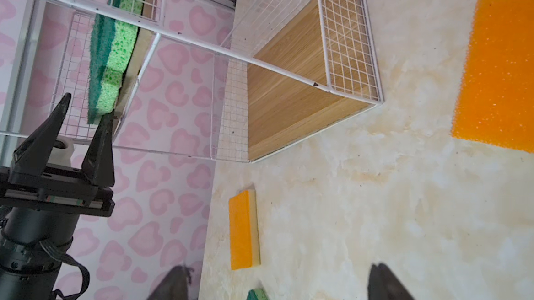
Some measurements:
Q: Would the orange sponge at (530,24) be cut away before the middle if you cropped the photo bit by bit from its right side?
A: yes
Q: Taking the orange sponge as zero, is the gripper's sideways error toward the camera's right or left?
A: left
